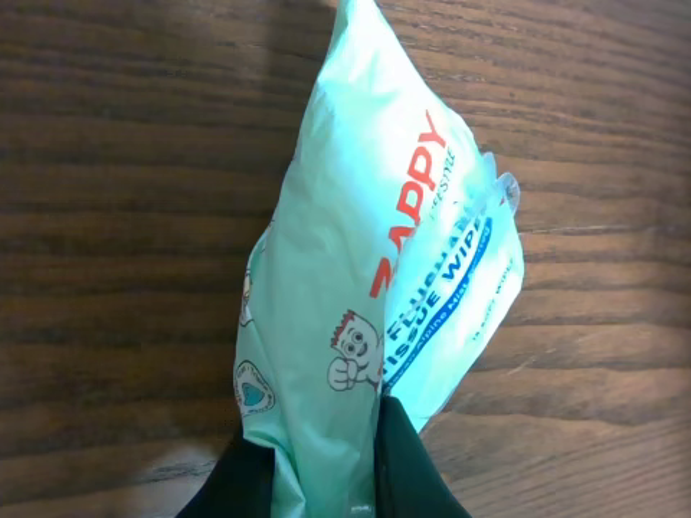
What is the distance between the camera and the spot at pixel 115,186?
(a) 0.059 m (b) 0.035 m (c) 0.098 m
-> c
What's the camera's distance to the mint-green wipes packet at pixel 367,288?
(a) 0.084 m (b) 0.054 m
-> a
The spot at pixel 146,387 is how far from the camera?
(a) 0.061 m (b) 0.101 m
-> b
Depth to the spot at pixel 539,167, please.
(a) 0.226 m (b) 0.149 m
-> b
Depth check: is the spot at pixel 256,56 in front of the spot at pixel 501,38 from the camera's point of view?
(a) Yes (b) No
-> a
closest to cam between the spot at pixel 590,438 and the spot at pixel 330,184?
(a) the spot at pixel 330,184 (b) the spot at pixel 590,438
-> a
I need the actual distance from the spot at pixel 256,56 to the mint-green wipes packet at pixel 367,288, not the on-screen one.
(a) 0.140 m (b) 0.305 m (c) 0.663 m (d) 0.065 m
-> d
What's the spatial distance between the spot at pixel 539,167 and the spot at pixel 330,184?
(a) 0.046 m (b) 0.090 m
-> b
